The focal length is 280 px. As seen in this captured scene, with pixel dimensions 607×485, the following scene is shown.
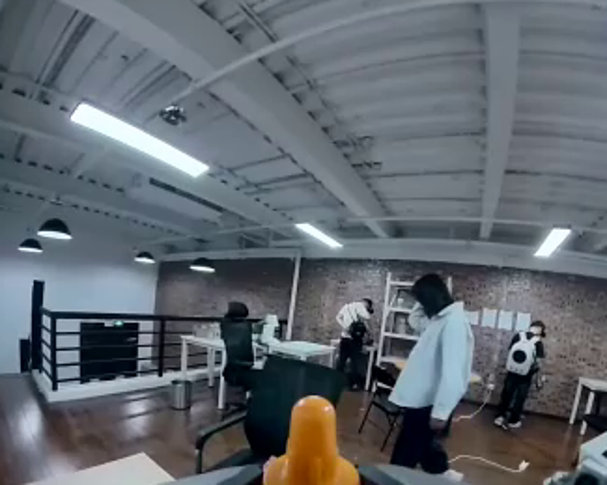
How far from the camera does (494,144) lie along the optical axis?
6.548 feet

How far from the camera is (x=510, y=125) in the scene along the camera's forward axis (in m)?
1.73

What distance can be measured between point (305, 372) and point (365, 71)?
6.826 feet

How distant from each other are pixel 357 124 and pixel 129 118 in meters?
2.18

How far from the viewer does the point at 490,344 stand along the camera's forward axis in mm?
3743

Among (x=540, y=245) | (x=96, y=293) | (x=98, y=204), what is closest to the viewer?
(x=540, y=245)

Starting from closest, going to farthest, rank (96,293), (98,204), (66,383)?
(66,383), (98,204), (96,293)

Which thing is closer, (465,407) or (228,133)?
(228,133)

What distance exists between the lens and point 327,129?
275.8 centimetres

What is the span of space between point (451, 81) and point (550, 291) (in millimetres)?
3664

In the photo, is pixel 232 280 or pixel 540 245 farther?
pixel 232 280

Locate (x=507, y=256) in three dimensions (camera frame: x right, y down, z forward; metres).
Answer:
(3.228, 0.066, 4.011)

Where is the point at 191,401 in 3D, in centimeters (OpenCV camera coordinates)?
(-133.2, 180.9, 277.3)

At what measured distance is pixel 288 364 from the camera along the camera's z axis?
1.38 meters

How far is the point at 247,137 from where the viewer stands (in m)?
2.98

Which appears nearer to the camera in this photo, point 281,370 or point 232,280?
point 281,370

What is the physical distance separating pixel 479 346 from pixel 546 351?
1.08 m

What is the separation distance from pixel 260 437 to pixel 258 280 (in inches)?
183.21

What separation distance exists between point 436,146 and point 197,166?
2225 mm

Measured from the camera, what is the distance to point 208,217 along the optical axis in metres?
4.75

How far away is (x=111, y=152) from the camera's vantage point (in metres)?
2.72

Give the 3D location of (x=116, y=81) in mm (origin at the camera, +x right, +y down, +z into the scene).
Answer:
(-1503, -1437, 2071)

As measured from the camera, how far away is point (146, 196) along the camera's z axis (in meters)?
3.91
